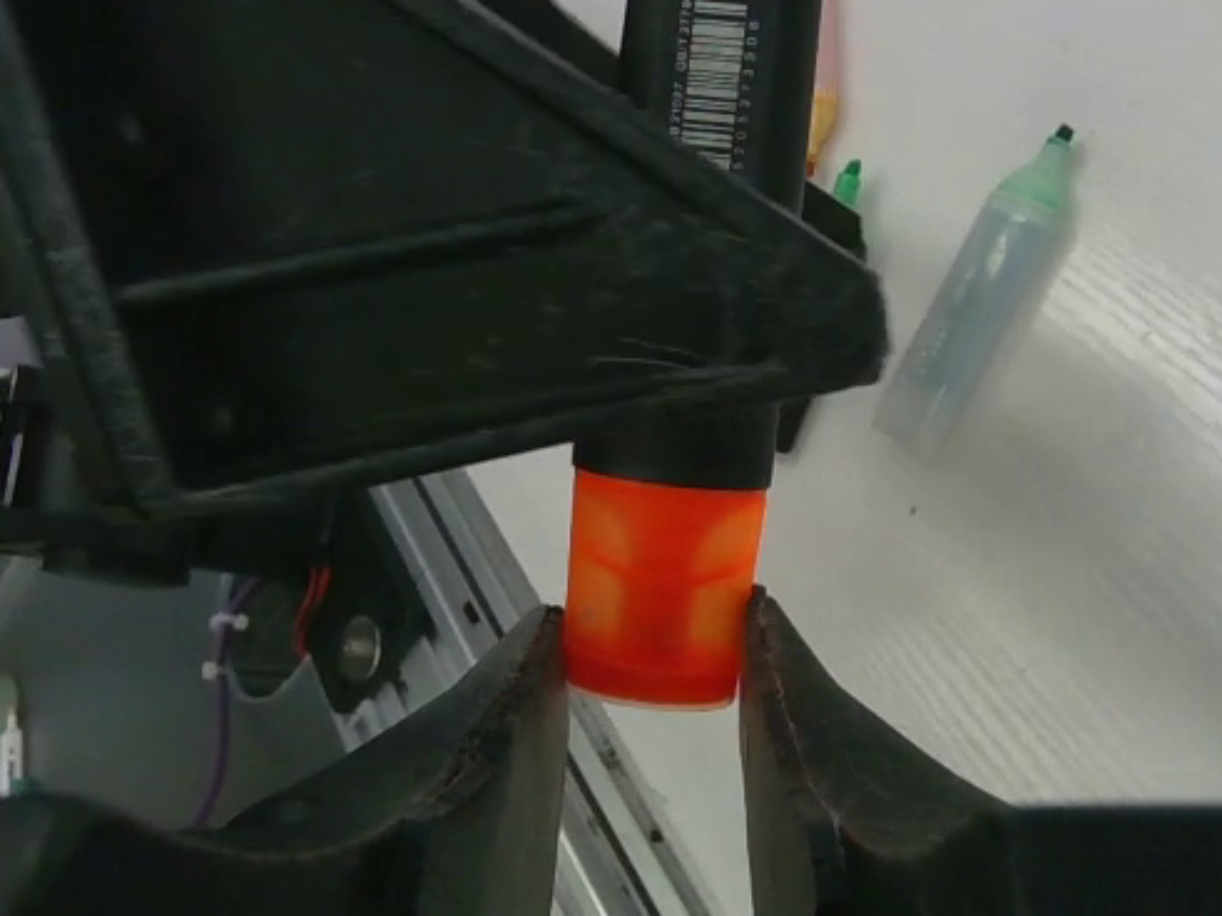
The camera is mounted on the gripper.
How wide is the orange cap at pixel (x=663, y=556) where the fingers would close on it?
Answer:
2.5 centimetres
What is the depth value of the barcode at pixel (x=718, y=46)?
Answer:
12.0 centimetres
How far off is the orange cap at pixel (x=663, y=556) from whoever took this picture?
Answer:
13.0 centimetres
